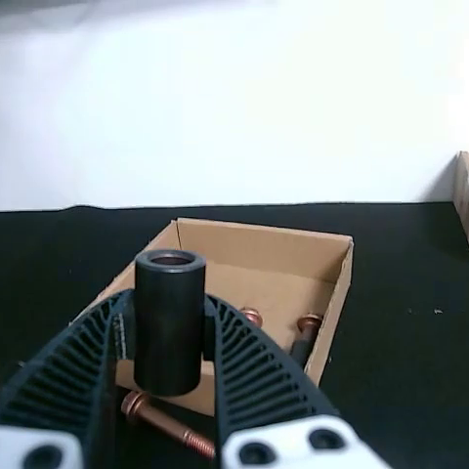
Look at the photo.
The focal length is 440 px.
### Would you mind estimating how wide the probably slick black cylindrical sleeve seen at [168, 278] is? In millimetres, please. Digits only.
18

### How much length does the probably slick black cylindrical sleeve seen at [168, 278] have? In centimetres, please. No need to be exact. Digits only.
4

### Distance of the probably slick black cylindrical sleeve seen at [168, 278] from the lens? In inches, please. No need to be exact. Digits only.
5

